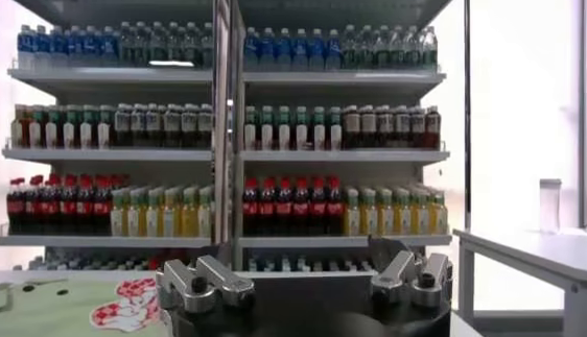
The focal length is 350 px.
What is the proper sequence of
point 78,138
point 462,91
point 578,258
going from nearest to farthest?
1. point 578,258
2. point 78,138
3. point 462,91

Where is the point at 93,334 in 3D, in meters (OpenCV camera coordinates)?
(-0.243, 0.202, 0.415)

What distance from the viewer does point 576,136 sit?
2015 millimetres

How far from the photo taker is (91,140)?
1447 millimetres

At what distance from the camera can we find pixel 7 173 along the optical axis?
2005 mm

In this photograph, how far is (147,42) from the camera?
1.480m

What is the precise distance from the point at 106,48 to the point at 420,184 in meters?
1.574

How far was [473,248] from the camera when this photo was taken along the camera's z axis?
117.3 cm

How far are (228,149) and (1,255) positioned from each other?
1.700 meters

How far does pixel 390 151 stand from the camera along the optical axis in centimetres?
144.8

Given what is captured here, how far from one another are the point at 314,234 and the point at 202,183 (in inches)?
25.59

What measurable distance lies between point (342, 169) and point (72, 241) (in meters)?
1.220

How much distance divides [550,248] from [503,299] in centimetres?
131.7

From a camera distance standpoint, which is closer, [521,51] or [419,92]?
[419,92]

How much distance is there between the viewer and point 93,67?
1495 mm

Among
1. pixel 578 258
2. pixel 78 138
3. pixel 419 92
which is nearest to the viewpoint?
pixel 578 258

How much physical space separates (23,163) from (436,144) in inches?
88.48

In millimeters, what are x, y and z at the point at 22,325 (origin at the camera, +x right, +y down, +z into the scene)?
(-330, 190, 416)

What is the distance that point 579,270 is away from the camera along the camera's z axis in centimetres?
71.8

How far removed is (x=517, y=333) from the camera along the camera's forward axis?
1.984 meters

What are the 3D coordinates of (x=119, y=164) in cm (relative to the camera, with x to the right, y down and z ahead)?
(-86.1, -2.0, 170.8)

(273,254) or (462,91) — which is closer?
(273,254)

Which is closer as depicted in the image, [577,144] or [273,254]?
[273,254]
